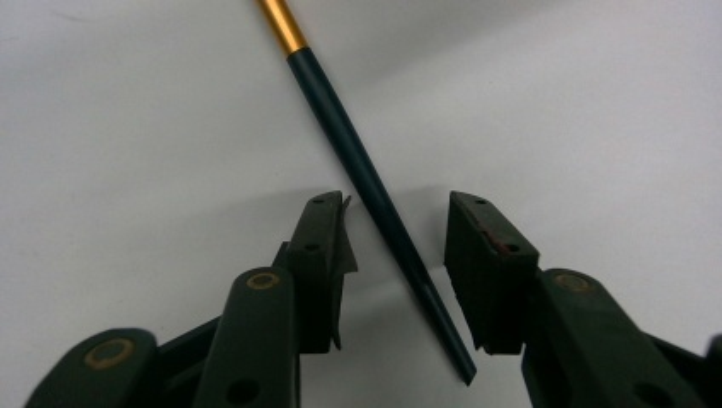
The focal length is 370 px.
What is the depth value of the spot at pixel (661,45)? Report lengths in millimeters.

110

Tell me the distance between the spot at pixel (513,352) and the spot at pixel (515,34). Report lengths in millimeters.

87

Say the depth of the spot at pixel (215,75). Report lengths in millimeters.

103

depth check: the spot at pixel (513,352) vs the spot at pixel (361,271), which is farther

spot at pixel (361,271)

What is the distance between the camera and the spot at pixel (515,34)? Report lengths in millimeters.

107

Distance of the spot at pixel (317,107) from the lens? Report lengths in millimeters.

103

